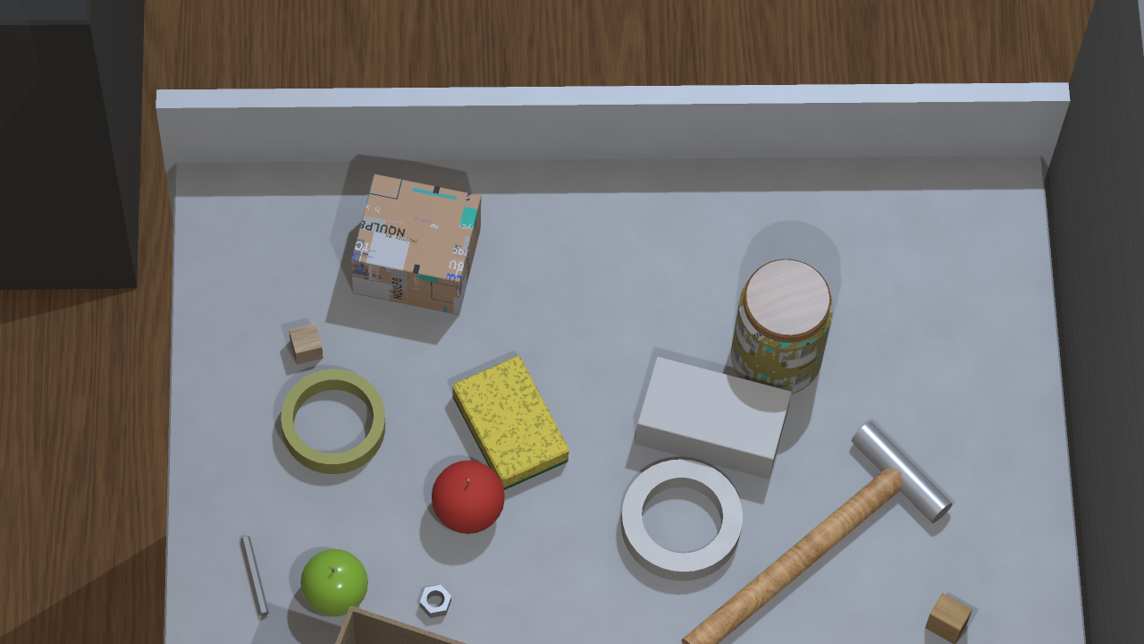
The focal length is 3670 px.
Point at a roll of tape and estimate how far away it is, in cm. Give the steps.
Position in the image: (326, 384)
Endpoints: (333, 369), (333, 473)
Apparent size = 473 − 369 = 104 px
Actual size ≈ 10.2 cm
Depth = focal length × actual size / apparent size = 3670 × 10.2 / 104 = 359.9 cm
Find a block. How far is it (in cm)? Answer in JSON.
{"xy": [948, 618], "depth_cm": 337.5}
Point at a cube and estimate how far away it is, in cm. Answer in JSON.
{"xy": [306, 343], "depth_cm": 348.6}
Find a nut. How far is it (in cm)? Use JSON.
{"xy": [435, 592], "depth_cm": 340.3}
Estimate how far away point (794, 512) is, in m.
3.46
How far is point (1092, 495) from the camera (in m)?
3.43
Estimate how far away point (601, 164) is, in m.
3.61
